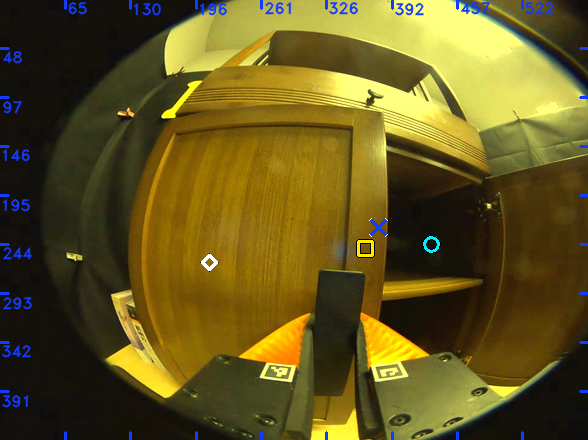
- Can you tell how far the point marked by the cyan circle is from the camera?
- 0.402 m
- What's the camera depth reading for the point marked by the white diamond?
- 0.162 m
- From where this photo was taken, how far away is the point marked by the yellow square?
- 0.145 m
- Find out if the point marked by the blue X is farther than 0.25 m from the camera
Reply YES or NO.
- NO
